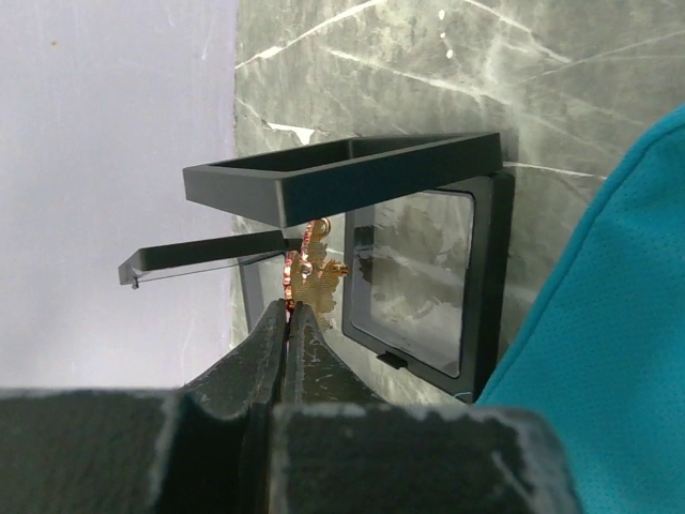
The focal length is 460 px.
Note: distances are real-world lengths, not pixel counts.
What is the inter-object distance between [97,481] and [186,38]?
293 millimetres

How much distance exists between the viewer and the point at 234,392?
0.253ft

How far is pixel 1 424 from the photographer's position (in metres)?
0.03

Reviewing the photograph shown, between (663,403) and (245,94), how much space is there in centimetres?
25.2

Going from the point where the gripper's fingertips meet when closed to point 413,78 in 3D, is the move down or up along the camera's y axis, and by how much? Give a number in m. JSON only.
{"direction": "up", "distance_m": 0.080}

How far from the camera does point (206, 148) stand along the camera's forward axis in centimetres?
29.7

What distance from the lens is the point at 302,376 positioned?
0.09 meters

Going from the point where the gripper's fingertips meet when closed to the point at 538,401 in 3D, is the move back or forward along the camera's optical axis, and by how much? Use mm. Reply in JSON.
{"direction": "back", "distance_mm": 24}

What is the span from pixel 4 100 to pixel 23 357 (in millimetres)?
154

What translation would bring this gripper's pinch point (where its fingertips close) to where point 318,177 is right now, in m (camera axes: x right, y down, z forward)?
(0.010, -0.035, -0.052)

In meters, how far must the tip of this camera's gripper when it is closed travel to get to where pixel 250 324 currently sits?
0.14

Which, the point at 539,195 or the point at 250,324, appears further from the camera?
the point at 250,324

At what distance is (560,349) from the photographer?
0.12 m

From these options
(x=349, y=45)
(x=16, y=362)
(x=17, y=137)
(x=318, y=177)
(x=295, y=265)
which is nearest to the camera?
(x=318, y=177)

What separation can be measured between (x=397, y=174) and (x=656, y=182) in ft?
0.17

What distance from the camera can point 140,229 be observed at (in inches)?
11.43

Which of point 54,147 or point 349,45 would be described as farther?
point 54,147

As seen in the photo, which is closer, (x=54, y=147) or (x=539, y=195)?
(x=539, y=195)

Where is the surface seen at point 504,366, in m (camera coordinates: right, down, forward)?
(0.045, 0.031, 0.131)

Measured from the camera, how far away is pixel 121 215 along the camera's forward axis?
282 mm

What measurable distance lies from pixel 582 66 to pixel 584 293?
5.5 cm

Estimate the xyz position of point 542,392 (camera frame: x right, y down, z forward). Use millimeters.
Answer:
(52, 35, 123)

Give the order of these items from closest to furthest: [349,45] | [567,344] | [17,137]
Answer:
1. [567,344]
2. [349,45]
3. [17,137]

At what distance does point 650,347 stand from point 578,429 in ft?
0.09

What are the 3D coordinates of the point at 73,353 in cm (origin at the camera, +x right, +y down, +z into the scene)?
(-17.8, 6.4, 29.2)

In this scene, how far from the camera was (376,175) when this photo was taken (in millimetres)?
106

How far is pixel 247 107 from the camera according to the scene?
27.6 cm
